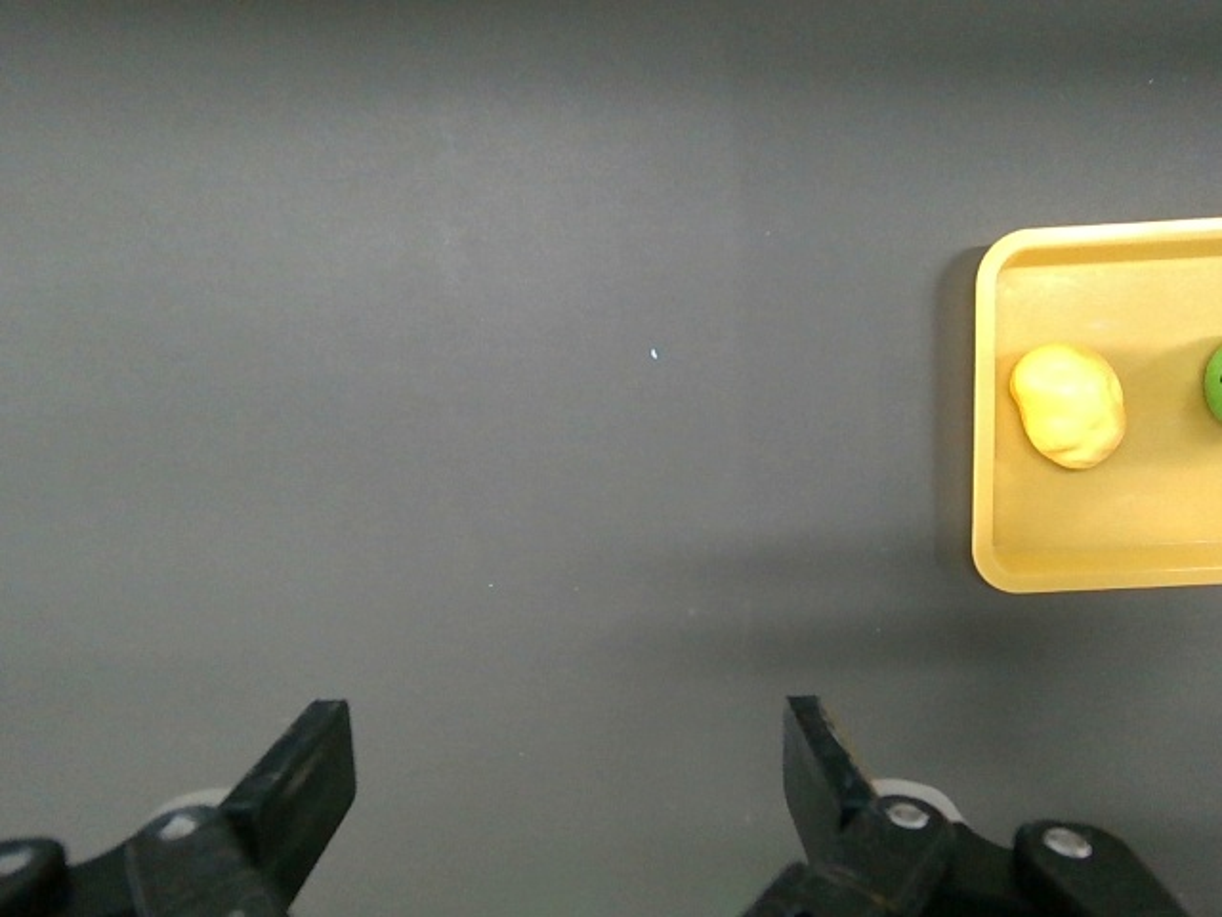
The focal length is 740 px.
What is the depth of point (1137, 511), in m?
0.56
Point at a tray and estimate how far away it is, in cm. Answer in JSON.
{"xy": [1131, 291], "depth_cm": 54.2}
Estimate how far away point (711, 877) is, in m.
0.62
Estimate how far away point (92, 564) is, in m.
0.60
